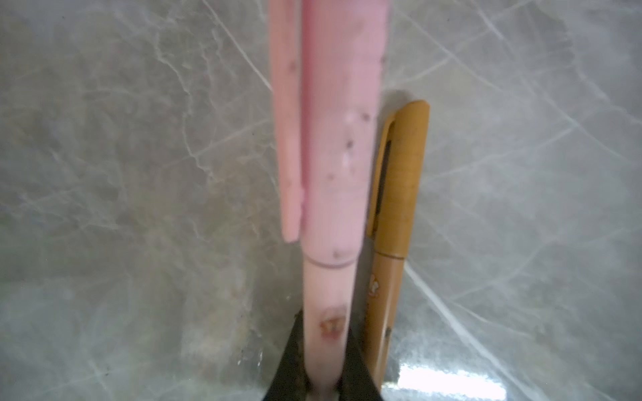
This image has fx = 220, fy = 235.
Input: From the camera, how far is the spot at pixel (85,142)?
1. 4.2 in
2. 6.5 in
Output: 1
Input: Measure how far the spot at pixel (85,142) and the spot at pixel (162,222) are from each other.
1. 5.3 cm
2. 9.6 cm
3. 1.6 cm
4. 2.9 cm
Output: 1
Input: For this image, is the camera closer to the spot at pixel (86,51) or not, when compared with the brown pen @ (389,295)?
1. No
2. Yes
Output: 1
